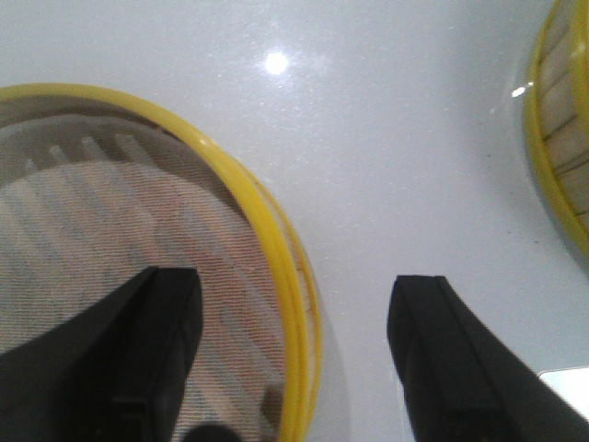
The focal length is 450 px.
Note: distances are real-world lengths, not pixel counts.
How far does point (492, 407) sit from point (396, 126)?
17.8 centimetres

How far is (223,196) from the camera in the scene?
210 mm

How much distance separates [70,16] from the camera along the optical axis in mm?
271

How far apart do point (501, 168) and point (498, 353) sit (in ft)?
0.524

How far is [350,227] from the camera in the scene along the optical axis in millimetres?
226

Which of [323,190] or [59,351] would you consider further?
[323,190]

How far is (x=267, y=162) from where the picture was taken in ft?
0.783

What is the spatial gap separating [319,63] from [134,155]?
0.107 metres

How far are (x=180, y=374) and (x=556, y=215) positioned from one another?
0.627 feet

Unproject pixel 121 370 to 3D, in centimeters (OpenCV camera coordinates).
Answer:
(-2.9, 2.9, 7.7)

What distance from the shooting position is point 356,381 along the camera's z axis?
21.3 cm

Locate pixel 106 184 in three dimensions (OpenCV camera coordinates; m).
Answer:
(-0.093, -0.008, 0.224)

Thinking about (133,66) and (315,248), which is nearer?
(315,248)

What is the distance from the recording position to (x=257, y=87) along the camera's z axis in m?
0.246

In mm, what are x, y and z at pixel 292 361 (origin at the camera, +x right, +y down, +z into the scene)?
(-1, 61, 172)

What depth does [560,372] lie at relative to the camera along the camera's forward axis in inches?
7.93

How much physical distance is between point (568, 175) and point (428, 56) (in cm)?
9.1

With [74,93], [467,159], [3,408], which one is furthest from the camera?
[467,159]

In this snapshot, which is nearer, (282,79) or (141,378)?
(141,378)

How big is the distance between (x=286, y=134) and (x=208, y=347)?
11.2 centimetres

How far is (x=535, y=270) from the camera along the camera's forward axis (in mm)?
210

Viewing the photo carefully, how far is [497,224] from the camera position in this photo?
0.709 feet

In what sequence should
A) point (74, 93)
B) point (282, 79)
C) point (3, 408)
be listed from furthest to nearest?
1. point (282, 79)
2. point (74, 93)
3. point (3, 408)
